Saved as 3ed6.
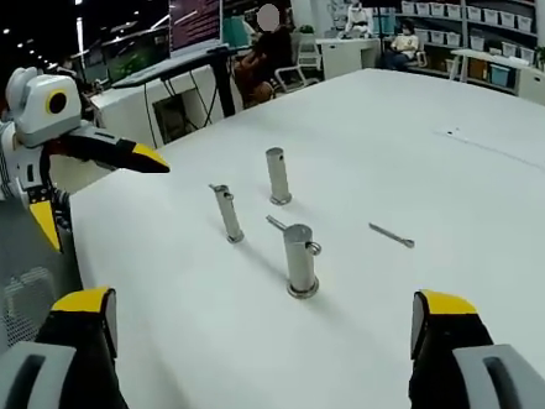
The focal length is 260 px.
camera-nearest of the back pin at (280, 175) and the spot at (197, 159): the back pin at (280, 175)
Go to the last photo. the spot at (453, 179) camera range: 0.293 metres
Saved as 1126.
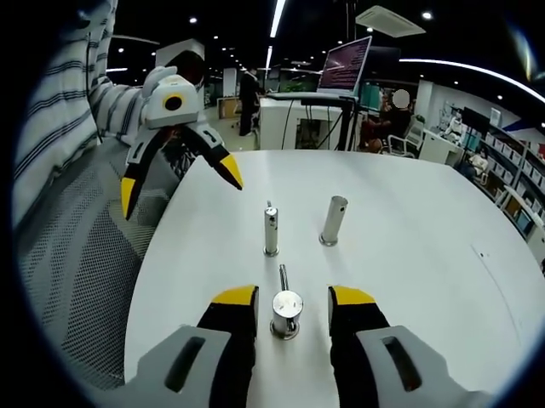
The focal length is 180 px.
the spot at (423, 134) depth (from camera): 2.320 metres
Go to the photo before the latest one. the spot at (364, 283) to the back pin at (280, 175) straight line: 0.148 metres
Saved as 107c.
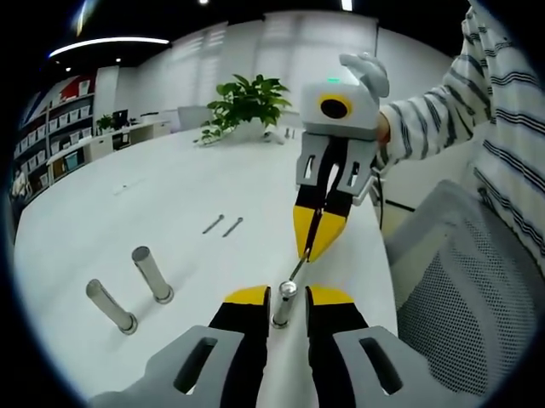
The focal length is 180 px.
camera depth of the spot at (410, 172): 1.995 metres
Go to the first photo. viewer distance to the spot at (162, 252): 0.267 metres
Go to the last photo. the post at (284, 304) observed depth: 0.128 metres
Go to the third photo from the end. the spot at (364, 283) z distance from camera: 0.205 metres
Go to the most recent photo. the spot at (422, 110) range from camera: 0.174 metres
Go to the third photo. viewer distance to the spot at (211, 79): 2.338 metres
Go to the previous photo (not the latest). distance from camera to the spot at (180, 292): 0.157 metres
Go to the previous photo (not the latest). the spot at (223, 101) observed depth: 4.338 metres
